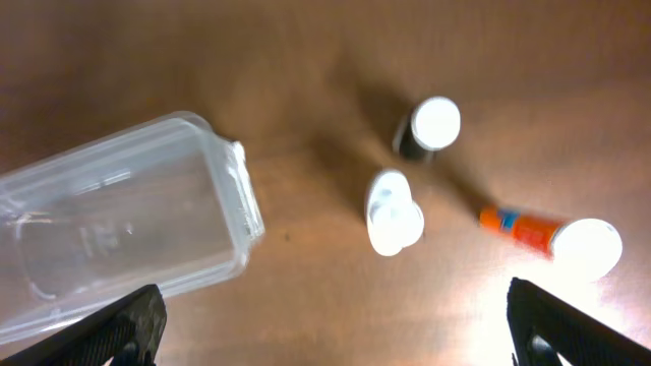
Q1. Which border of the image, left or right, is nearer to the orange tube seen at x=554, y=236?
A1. right

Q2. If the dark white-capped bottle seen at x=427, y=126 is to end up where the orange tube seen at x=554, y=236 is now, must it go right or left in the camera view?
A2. right

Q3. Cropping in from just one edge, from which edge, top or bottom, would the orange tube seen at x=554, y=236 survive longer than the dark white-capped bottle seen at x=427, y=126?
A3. top

